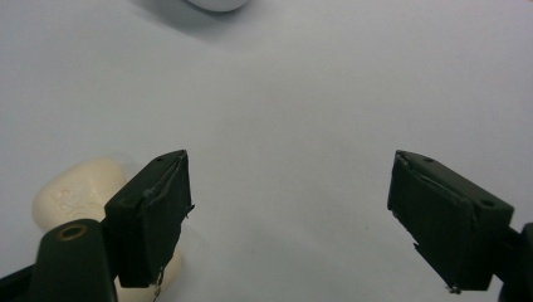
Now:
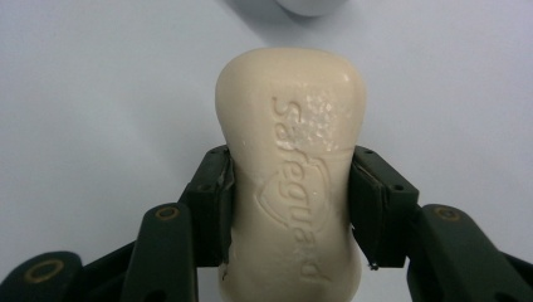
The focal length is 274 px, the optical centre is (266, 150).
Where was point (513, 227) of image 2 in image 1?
[469, 121]
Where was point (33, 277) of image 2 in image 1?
on the gripper
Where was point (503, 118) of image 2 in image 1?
[422, 44]
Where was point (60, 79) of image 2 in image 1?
[28, 104]
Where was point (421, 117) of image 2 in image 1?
[351, 59]
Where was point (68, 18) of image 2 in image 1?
[31, 60]
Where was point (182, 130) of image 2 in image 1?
[141, 116]
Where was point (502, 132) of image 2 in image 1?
[426, 53]
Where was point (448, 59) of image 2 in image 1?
[358, 15]
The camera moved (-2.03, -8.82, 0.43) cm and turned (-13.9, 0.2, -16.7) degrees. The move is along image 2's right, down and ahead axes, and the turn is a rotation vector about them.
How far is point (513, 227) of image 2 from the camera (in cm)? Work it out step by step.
Match in image 1: (469, 121)
Lens distortion: small
Without the rotation = (469, 121) rotated by (13.9, -0.2, 16.7) degrees = (483, 115)
Shift in y = 115 − 227 = -112 px
Pixels from centre = 115 − 150 = -35 px
Depth = (focal length × move down − pixels from centre × move ahead) / shift = (274 × (-8.82) − (-35) × 0.43) / (-112) = (-2416.68 − (-15.05)) / (-112) = -2401.63 / (-112) = 21.4 cm
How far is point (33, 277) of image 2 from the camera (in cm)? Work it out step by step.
Match in image 1: it moves with the camera, so can't triangulate
Estimated depth ≈ 5.1 cm
